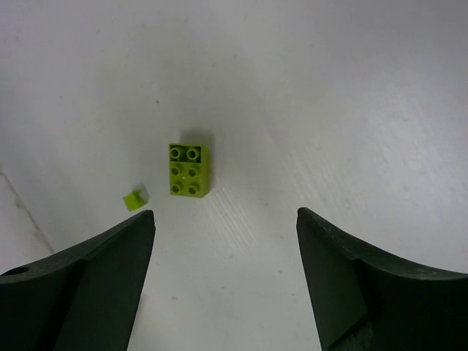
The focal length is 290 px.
how far to the yellow-green lego @ (189,160) from the fingertips
Measure in inches.
Answer: Approx. 4.8 inches.
